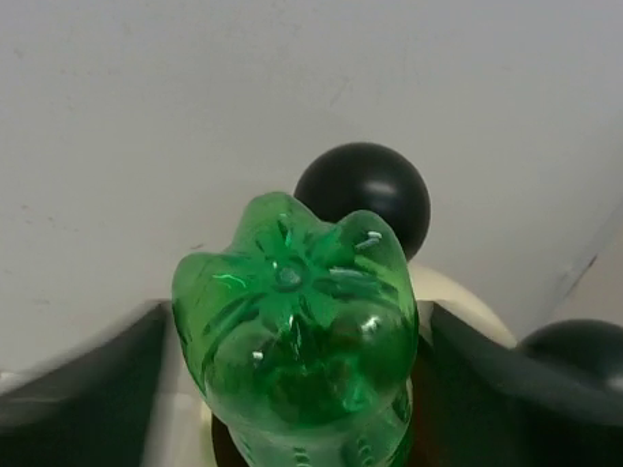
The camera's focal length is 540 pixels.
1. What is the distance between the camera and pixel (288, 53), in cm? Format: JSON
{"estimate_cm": 33.8}
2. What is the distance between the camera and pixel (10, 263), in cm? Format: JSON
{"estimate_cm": 43.3}
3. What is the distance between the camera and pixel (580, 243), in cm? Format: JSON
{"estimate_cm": 45.5}
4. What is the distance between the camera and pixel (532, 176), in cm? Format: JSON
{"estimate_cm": 40.9}
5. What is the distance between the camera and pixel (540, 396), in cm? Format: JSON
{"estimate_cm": 8.0}
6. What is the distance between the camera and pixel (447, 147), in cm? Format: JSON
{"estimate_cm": 38.9}
